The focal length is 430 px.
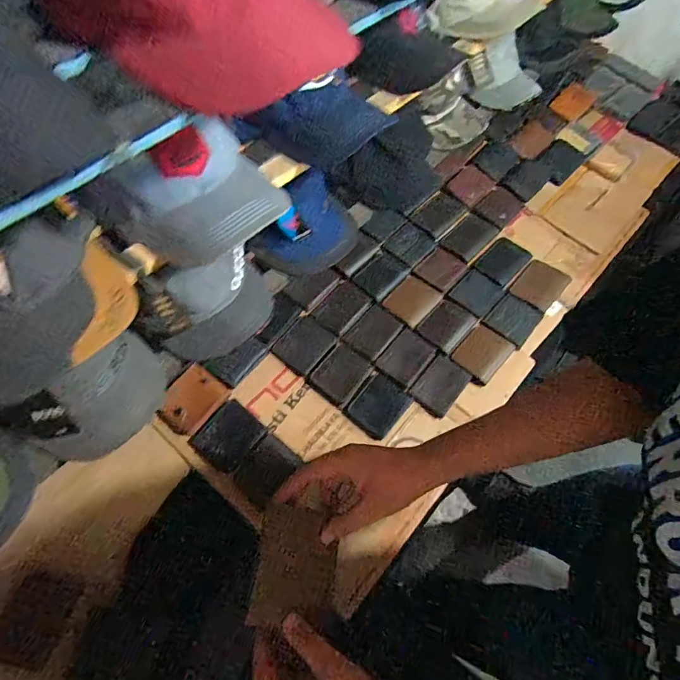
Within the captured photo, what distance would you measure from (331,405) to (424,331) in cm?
25.5

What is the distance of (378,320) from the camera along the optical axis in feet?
3.048

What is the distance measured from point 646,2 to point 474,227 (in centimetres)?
77.9

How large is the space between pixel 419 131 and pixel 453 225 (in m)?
0.303

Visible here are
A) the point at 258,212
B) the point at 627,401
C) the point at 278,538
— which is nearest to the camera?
the point at 258,212

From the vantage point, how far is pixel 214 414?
806 millimetres

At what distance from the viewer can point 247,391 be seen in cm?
83.2

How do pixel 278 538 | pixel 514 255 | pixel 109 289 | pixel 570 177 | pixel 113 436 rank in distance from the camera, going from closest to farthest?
1. pixel 109 289
2. pixel 113 436
3. pixel 278 538
4. pixel 514 255
5. pixel 570 177

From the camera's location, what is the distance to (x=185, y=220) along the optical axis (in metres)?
0.439

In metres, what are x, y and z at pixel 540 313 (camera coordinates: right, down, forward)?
(0.446, -0.058, 0.951)

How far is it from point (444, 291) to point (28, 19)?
811 mm

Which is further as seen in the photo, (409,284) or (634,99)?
(634,99)

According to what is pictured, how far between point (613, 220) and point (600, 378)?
516 mm

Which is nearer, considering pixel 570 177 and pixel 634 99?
pixel 570 177

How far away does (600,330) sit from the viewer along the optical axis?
0.945 meters

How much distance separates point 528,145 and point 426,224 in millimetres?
419

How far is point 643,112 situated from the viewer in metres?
1.295

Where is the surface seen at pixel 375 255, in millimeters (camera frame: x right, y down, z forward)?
(80, -189, 956)

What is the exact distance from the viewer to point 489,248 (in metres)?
1.031

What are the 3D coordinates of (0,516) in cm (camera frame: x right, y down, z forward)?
(-41.1, 21.4, 51.7)

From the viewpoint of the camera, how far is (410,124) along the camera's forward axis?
2.570 feet

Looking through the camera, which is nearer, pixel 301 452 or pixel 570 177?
pixel 301 452

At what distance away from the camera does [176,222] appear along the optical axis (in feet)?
1.431
